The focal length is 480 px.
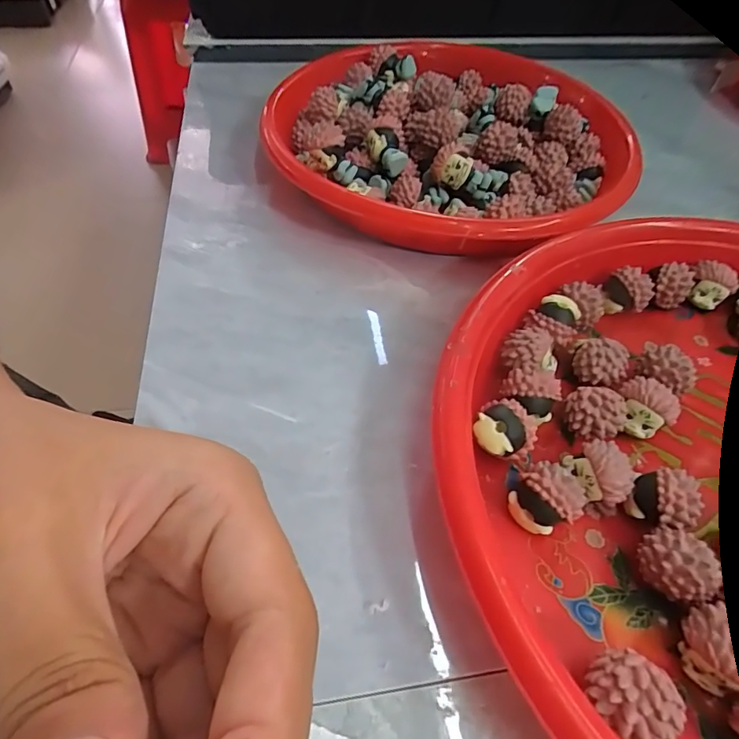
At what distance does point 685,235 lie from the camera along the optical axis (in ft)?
0.695

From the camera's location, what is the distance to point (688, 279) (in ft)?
0.671

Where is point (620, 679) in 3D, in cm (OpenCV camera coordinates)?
(5.9, 7.3, 11.3)

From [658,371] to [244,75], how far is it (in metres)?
0.344

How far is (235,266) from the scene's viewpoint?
0.223 metres

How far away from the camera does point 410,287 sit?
0.219 m

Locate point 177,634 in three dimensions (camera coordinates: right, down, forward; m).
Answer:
(-0.041, 0.057, 0.102)

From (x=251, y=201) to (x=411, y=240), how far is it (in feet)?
0.306

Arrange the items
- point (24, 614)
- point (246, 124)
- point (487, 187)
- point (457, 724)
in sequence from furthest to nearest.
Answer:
point (246, 124), point (487, 187), point (457, 724), point (24, 614)

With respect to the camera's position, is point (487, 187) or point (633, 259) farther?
point (487, 187)

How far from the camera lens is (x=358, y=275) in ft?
0.734

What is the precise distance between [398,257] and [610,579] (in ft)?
0.520

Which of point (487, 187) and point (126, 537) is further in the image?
point (487, 187)

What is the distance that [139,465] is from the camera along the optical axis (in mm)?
103

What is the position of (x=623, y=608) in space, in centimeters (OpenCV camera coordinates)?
(7.4, 6.9, 13.9)

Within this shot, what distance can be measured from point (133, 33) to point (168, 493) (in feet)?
6.183

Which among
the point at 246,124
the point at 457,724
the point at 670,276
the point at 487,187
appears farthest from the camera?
the point at 246,124

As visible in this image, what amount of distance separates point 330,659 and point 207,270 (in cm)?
16.6

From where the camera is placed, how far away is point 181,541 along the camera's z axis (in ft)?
0.316

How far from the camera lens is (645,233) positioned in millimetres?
211

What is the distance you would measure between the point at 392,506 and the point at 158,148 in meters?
1.933

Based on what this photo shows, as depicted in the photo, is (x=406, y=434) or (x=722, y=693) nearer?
(x=722, y=693)

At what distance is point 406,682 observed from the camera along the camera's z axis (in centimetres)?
12.8
